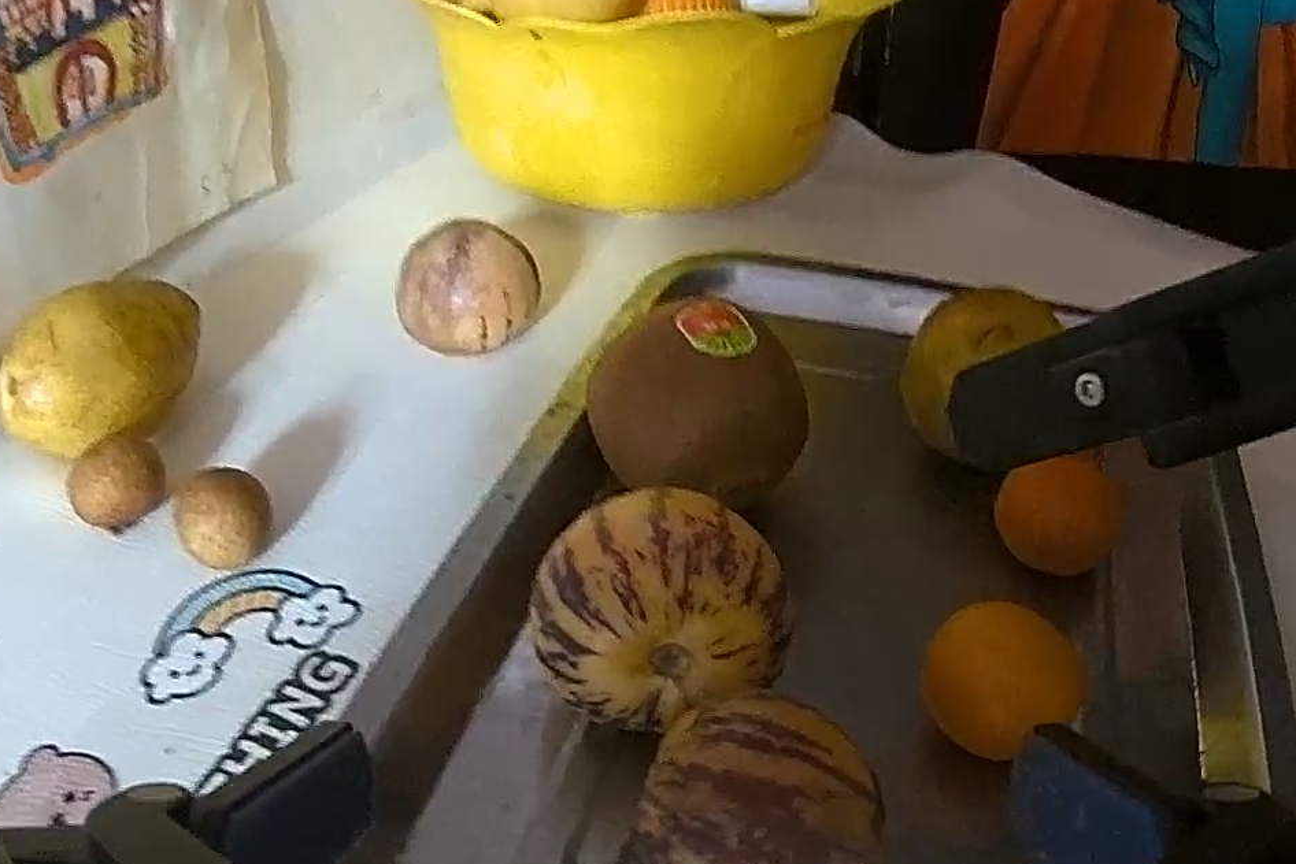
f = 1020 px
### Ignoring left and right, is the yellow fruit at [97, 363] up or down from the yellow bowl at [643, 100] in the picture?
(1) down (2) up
(1) down

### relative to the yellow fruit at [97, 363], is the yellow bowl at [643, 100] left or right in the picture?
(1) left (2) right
(2) right

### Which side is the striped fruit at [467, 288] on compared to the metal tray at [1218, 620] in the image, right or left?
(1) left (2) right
(1) left

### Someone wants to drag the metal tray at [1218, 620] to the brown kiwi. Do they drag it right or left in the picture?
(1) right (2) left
(2) left

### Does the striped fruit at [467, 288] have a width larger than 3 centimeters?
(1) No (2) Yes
(2) Yes

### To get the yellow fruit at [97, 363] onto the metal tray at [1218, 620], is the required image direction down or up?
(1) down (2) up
(1) down

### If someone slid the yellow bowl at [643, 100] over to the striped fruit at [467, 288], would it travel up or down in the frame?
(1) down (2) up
(1) down

